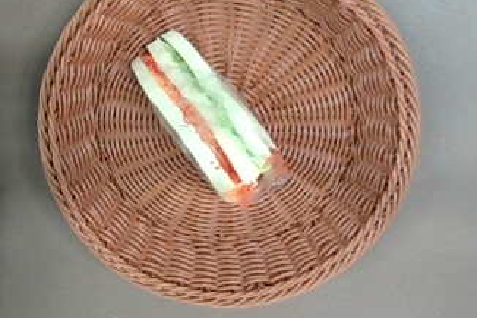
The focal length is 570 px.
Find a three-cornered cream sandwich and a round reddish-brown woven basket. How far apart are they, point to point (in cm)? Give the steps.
Three-cornered cream sandwich: at (207, 117), depth ≈ 39.1 cm
Round reddish-brown woven basket: at (340, 205), depth ≈ 47.3 cm
Offset in the image plane ≈ 13.6 cm
Depth offset = 47.3 − 39.1 = 8.2 cm
Straight-line distance = √(offset in the image plane² + depth offset²) = √(13.6² + 8.2²) = 15.9 cm
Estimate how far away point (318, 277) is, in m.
0.460
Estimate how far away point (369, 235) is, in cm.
44.6
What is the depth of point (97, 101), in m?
0.485
